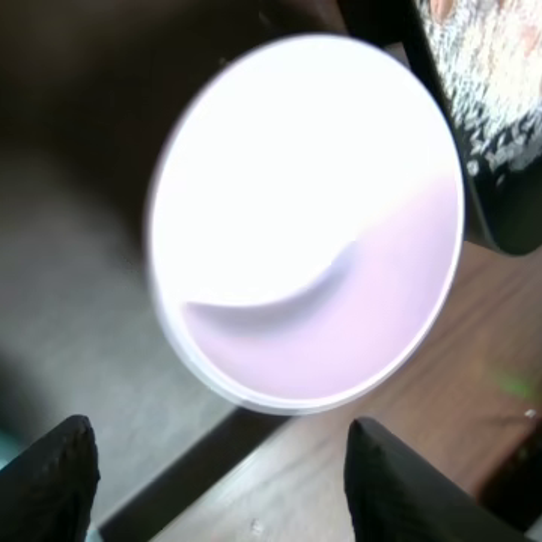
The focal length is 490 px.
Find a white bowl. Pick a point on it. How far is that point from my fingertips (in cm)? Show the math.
Where the fingertips would meet: at (209, 444), depth ~ 9.5 cm
White bowl: at (309, 226), depth ~ 20.7 cm
Forward = object depth - fingertip depth = 20.7 - 9.5 = 11.2 cm
Right of the fingertips ~ 4.1 cm
Down from the fingertips ~ -5.3 cm
Distance = sqrt(forward**2 + right**2 + down**2) = sqrt(11.2**2 + 4.1**2 + (-5.3)**2) = 13.1 cm
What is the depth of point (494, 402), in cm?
29.0
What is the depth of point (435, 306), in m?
0.191
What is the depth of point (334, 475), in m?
0.248
